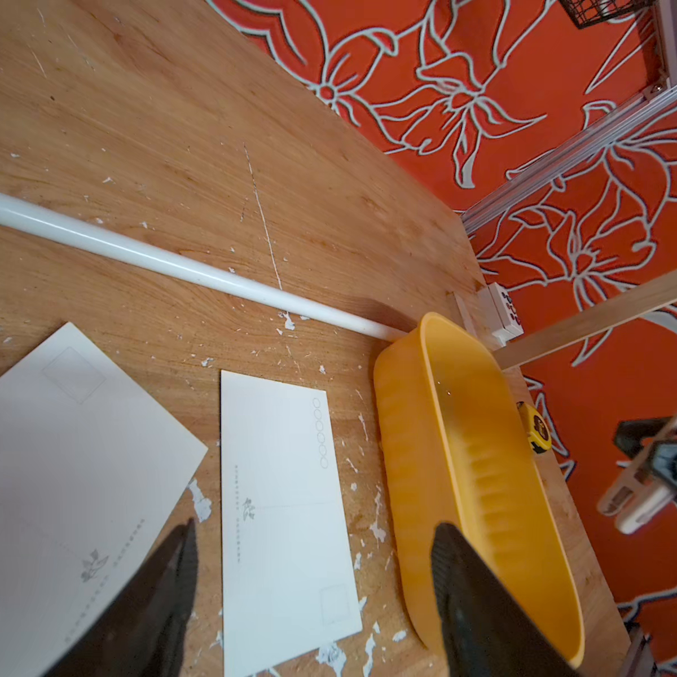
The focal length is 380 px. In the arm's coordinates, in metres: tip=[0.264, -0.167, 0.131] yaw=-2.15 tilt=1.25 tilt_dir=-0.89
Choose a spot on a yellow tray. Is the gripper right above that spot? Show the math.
Yellow tray: at (431, 464)
Going straight down, the gripper lands at: (134, 582)
Gap right in the image ≈ 0.166 m
Gap up in the image ≈ 0.073 m
Image right, in the arm's axes = (cos(yaw), sin(yaw)) = (cos(-2.15), sin(-2.15)) = (-0.547, -0.837)
Image up, in the arm's axes = (-sin(yaw), cos(yaw)) = (0.837, -0.547)
Move = gap right × image right + gap up × image up = 0.166 × (-0.547, -0.837) + 0.073 × (0.837, -0.547) = (-0.030, -0.179) m
Target = tip + move = (0.264, -0.167) + (-0.030, -0.179) = (0.234, -0.346) m
Length of the move = √((-0.030)² + (-0.179)²) = 0.181 m
Lined up (within 0.02 m)? 0.181 ≥ 0.02, so no
